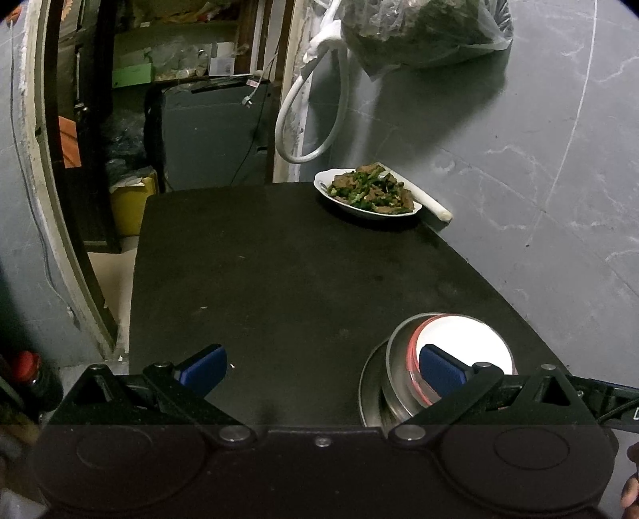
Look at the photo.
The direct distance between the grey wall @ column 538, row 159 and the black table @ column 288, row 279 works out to 0.372m.
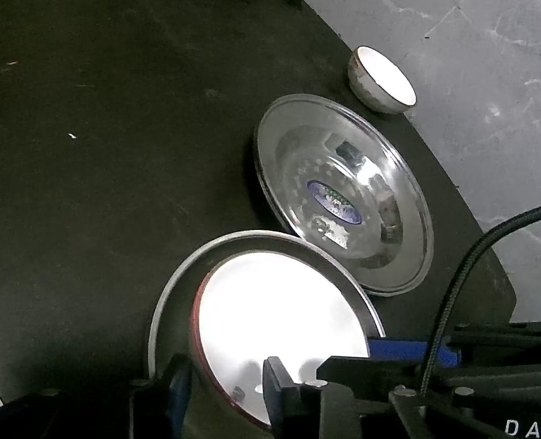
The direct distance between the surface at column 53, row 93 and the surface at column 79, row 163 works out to 0.060m.
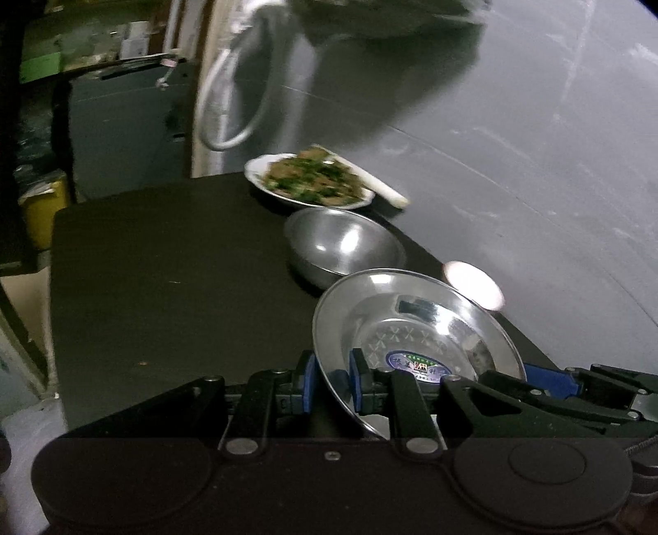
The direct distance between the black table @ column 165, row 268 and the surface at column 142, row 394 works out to 0.145m.
